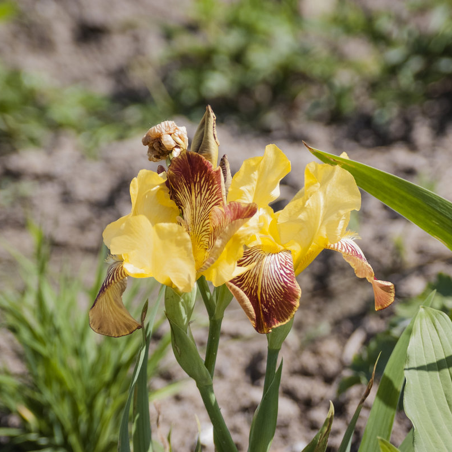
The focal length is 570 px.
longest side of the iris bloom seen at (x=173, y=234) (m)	0.095
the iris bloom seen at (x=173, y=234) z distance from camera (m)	0.239
